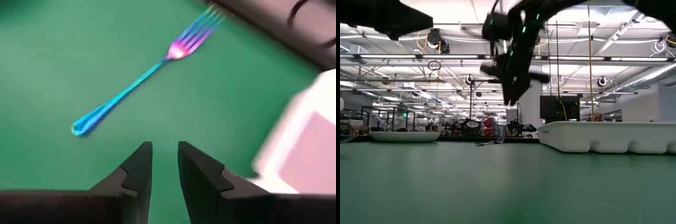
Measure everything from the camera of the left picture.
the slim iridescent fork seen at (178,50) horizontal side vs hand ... Right
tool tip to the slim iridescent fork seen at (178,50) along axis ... 13.6 cm
